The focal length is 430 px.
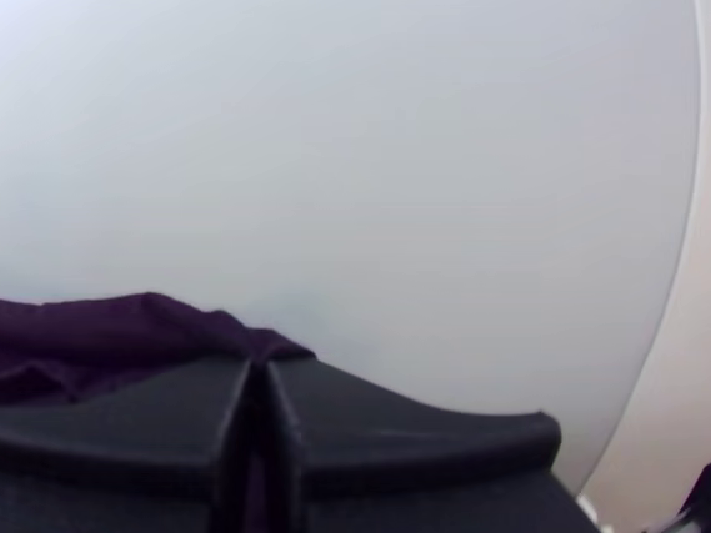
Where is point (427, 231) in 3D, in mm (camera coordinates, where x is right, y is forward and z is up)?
(86, 503, 40)

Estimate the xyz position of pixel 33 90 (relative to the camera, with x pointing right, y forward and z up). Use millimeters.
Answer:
(-373, 371, 211)

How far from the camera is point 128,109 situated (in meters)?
0.40

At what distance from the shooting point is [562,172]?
50.6cm

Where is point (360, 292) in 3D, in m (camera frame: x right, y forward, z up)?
(0.006, 0.516, -0.031)

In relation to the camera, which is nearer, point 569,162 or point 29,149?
point 29,149

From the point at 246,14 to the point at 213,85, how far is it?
0.09 m

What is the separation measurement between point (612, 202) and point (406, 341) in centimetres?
35.8

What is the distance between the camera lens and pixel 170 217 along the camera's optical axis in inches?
17.76

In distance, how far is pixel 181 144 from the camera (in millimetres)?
426

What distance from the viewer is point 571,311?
582 millimetres

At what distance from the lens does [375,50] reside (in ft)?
1.39

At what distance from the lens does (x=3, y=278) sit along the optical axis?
0.44m

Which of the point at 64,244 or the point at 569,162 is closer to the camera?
the point at 64,244

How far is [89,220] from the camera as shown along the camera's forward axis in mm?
436

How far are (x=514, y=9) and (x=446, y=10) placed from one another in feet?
0.31

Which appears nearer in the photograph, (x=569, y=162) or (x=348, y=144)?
(x=348, y=144)

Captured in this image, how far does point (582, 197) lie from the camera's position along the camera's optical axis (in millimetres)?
523

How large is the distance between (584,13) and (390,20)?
0.28 metres

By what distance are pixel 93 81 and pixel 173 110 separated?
0.350 ft

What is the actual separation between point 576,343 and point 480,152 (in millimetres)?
347
